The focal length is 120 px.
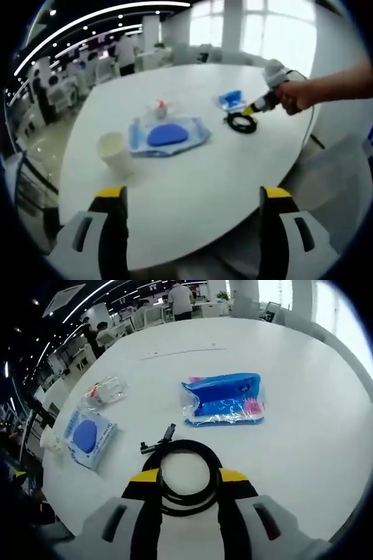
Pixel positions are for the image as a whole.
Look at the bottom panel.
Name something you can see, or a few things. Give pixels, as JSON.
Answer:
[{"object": "coiled black cable", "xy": [183, 475]}, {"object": "white paper cup", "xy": [51, 438]}]

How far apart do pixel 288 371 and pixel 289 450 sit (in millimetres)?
271

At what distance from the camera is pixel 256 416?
206 millimetres

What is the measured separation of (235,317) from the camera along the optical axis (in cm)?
132.8

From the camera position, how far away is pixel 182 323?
0.725 metres

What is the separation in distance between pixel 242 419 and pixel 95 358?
4.359 metres

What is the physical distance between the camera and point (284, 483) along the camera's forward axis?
13.3cm

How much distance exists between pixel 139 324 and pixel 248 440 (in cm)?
255.9

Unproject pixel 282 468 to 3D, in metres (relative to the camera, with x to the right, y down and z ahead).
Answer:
(0.158, 0.086, 0.149)

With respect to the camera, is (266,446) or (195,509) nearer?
(195,509)

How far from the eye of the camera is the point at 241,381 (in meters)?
0.220

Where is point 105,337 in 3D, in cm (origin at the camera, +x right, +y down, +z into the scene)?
(-172.6, -168.2, 171.8)

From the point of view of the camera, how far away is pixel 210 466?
6.82 inches

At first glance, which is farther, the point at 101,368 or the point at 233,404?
the point at 101,368

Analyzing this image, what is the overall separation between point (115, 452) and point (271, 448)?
0.302m

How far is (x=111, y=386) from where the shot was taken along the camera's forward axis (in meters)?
0.270

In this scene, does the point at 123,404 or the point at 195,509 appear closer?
the point at 195,509

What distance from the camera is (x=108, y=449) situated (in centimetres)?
22.5
